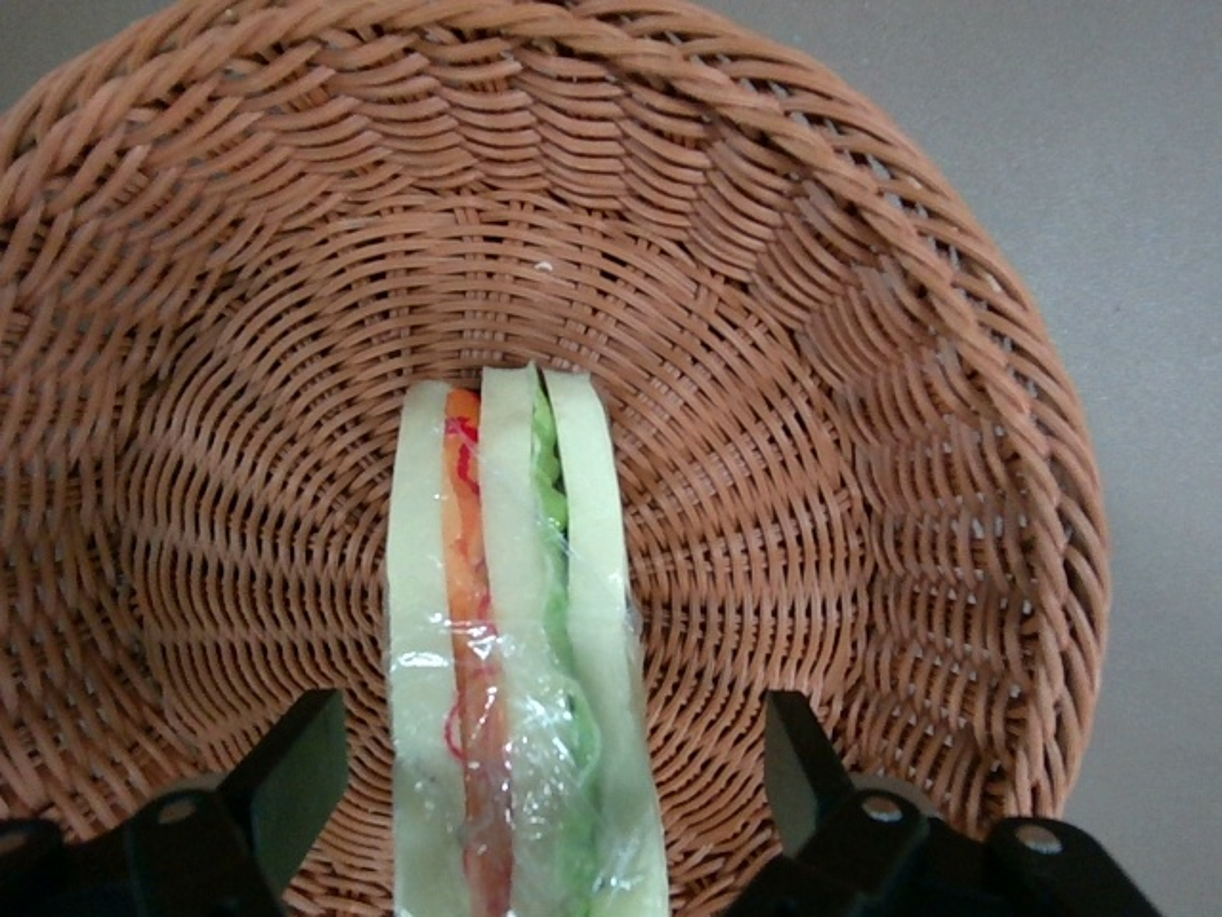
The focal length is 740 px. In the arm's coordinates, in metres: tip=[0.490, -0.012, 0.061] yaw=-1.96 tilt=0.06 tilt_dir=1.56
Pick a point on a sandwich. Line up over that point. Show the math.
Sandwich: at (510, 650)
Going straight down, the gripper lands at: (561, 705)
Offset right in the picture ≈ -0.007 m
Offset up in the picture ≈ 0.020 m
Picture right, in the arm's axes = (cos(yaw), sin(yaw)) = (cos(-1.96), sin(-1.96)) = (-0.379, -0.925)
Picture up, in the arm's axes = (-sin(yaw), cos(yaw)) = (0.925, -0.379)
Move = offset right · picture right + offset up · picture up = -0.007 · (-0.379, -0.925) + 0.020 · (0.925, -0.379) = (0.021, -0.001) m
Goal = tip + move = (0.490, -0.012) + (0.021, -0.001) = (0.511, -0.013) m
Distance to move = √(0.021² + (-0.001)²) = 0.021 m
Lined up to begin with (within 0.02 m)? 0.021 ≥ 0.02, so no
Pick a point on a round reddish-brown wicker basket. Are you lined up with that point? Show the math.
Round reddish-brown wicker basket: at (839, 383)
Going straight down, the gripper lands at: (561, 705)
Offset right in the picture ≈ 0.066 m
Offset up in the picture ≈ 0.067 m
Picture right, in the arm's axes = (cos(yaw), sin(yaw)) = (cos(-1.96), sin(-1.96)) = (-0.379, -0.925)
Picture up, in the arm's axes = (-sin(yaw), cos(yaw)) = (0.925, -0.379)
Move = offset right · picture right + offset up · picture up = 0.066 · (-0.379, -0.925) + 0.067 · (0.925, -0.379) = (0.037, -0.086) m
Goal = tip + move = (0.490, -0.012) + (0.037, -0.086) = (0.527, -0.098) m
Distance to move = √(0.037² + (-0.086)²) = 0.094 m
Lined up (within 0.02 m)? 0.094 ≥ 0.02, so no
